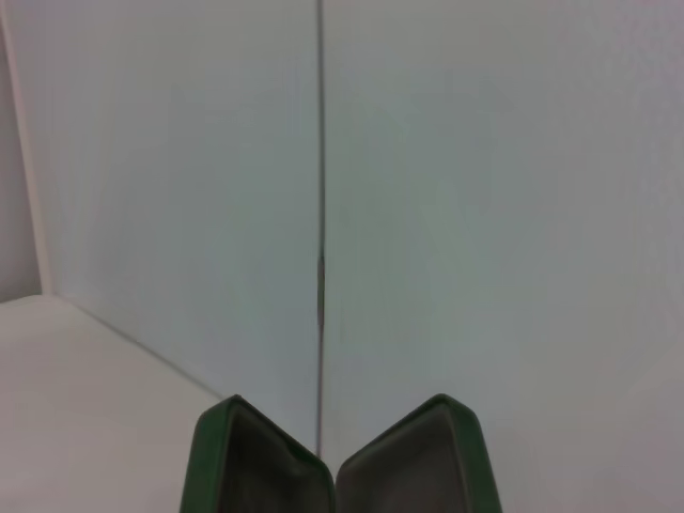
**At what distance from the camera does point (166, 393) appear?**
That's 0.563 m.

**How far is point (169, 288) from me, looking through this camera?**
I'd estimate 0.556 m.

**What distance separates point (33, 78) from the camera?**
Estimated at 0.664 m.

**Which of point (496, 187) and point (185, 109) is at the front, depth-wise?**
Point (496, 187) is nearer the lens.

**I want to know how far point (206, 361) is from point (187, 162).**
Looks like 0.167 m.

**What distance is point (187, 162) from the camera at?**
0.482 m or so.

